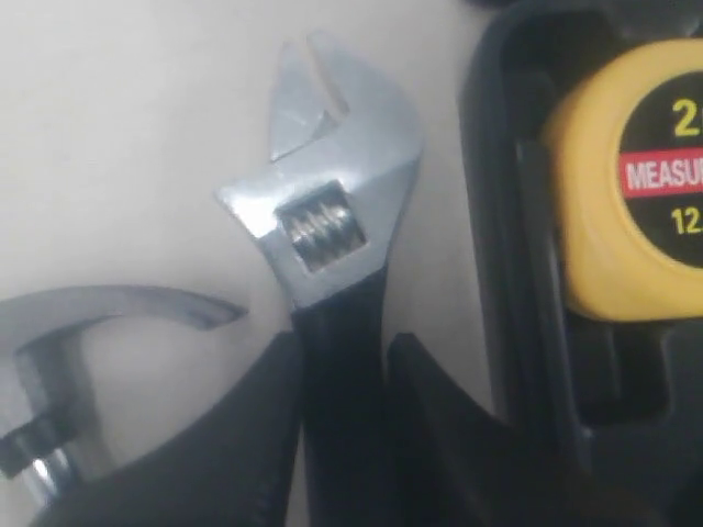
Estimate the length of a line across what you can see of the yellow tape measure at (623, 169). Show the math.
Actual size ≈ 5.4 cm
Edge pixels: (623, 55), (623, 320)
Apparent size = 320 - 55 = 265 px
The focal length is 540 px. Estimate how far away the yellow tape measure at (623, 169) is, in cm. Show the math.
Distance = focal length * actual size / apparent size = 540 * 5.4 / 265 = 11.0 cm
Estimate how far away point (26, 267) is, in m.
0.130
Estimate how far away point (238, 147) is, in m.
0.137
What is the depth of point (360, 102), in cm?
13.9
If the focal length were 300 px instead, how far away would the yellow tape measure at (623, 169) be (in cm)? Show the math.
Distance = focal length * actual size / apparent size = 300 * 5.4 / 265 = 6.1 cm
